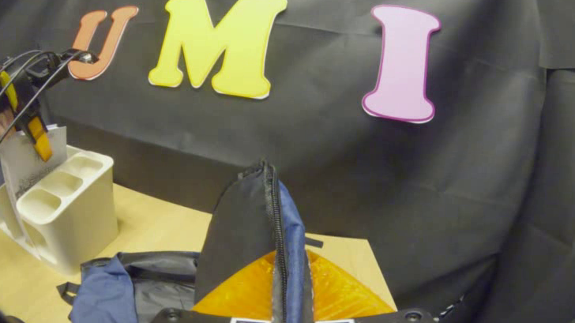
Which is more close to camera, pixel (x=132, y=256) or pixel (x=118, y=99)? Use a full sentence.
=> Looking at pixel (x=132, y=256) and pixel (x=118, y=99), the camera sits closer to pixel (x=132, y=256).
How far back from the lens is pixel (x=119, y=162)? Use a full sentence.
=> From the lens, pixel (x=119, y=162) is about 68.4 cm away.
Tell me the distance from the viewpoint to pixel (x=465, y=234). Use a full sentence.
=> The photo places pixel (x=465, y=234) at a depth of 54.8 cm.
